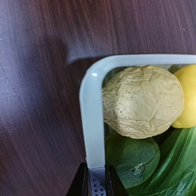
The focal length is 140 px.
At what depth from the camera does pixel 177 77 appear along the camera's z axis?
4.92 inches

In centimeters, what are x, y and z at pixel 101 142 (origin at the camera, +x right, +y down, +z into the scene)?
(0.2, 2.5, 7.5)

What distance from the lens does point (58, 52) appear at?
0.133 metres

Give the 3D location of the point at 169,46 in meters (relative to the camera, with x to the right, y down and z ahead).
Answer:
(0.096, -0.069, 0.160)

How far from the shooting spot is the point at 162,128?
10.7 centimetres

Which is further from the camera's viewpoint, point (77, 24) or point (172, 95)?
point (77, 24)

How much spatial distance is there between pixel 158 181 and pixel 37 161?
0.502 ft

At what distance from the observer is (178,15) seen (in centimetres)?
15.2

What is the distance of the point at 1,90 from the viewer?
0.127 meters

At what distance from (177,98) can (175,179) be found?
0.331 feet

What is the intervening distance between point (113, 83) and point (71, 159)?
0.395ft

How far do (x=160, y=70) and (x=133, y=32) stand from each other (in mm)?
69

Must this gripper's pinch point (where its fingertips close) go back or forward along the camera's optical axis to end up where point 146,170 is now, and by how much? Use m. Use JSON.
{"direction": "forward", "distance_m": 0.031}

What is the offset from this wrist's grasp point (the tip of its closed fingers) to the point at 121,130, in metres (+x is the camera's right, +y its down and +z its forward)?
(0.018, -0.028, 0.016)

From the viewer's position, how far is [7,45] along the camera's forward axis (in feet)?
0.386

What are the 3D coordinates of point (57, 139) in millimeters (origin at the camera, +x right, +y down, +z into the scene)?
(-48, 50, 156)

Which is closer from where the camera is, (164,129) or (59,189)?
(164,129)

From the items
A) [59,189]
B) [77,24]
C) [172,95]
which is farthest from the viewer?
[59,189]

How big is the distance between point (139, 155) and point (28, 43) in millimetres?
158

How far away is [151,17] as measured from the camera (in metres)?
0.145

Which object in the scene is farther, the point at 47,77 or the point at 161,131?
the point at 47,77

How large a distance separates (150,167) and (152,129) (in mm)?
52

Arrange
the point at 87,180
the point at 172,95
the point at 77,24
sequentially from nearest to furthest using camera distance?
the point at 87,180 → the point at 172,95 → the point at 77,24

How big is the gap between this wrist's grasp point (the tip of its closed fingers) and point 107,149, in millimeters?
37

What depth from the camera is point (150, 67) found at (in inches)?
4.08

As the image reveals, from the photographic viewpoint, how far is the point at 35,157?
155 mm

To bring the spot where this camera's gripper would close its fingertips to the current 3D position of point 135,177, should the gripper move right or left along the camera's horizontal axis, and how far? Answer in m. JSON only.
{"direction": "right", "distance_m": 0.037}
